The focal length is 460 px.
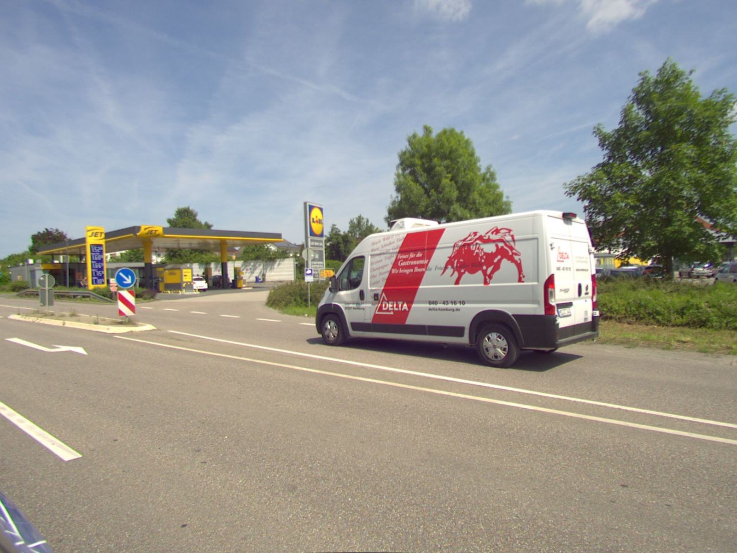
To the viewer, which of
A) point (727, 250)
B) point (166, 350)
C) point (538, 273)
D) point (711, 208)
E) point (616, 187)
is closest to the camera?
point (538, 273)

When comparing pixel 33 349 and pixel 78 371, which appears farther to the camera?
pixel 33 349

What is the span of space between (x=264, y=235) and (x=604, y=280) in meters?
46.8

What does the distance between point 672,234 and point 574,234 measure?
13.9 metres

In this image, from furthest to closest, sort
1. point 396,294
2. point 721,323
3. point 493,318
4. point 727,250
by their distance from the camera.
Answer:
1. point 727,250
2. point 721,323
3. point 396,294
4. point 493,318

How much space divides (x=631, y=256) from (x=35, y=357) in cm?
1118

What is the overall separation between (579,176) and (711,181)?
4550mm

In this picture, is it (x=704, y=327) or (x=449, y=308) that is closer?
(x=449, y=308)

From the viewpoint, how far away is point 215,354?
9.38 metres

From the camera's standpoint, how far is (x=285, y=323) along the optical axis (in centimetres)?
1636

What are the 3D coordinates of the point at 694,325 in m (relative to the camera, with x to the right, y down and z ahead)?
(8.83, 1.29, 12.54)

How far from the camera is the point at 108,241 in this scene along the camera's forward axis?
42863 millimetres

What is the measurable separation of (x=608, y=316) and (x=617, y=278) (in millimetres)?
564

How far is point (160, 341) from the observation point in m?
11.4

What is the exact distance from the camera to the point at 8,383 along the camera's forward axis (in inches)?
273

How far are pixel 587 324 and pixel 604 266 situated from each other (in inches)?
32.5

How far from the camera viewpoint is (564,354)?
6.73 meters

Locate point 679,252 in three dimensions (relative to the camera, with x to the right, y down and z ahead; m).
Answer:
(12.77, -0.96, 18.99)

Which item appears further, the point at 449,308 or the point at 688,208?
the point at 688,208

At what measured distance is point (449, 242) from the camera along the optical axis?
8.12 metres

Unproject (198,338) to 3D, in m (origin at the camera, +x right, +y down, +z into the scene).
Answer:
(-4.59, 1.61, 12.33)

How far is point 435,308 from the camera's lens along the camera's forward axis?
8298 mm

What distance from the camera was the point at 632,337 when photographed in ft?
23.6
